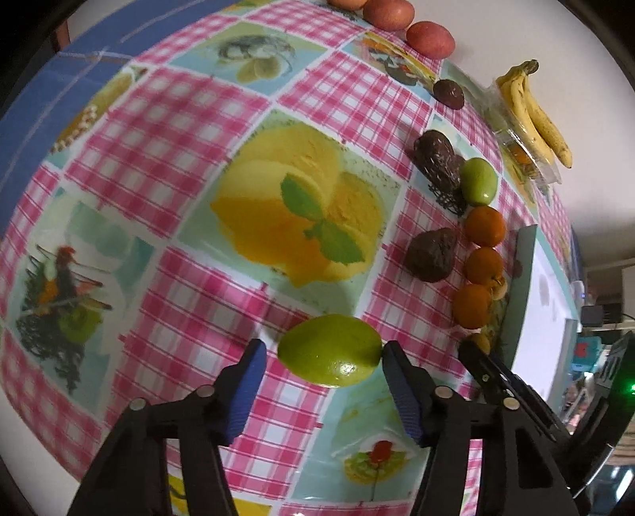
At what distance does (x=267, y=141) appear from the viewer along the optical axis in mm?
138

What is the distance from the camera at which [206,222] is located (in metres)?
0.122

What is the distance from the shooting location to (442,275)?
0.142m

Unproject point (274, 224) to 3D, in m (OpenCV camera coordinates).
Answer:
(-0.027, -0.031, 0.135)

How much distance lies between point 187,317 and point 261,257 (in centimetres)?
5.2

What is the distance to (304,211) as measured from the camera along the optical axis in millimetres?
142

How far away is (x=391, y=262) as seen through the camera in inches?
6.24

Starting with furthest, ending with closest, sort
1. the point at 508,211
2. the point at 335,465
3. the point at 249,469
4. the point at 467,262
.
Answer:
the point at 508,211, the point at 467,262, the point at 335,465, the point at 249,469

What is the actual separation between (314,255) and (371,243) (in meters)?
0.040

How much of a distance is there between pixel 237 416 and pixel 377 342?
0.072 metres

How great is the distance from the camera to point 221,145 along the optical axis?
0.421ft

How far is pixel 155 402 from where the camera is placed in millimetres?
98

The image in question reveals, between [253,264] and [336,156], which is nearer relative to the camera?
[253,264]

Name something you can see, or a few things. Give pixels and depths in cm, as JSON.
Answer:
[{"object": "green fruit", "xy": [330, 349], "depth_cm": 10.4}]

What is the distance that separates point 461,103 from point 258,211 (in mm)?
263

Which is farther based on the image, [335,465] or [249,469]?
[335,465]

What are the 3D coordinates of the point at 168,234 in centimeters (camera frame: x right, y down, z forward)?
(-8.5, -2.5, 11.4)

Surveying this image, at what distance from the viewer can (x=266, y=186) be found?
0.136 meters
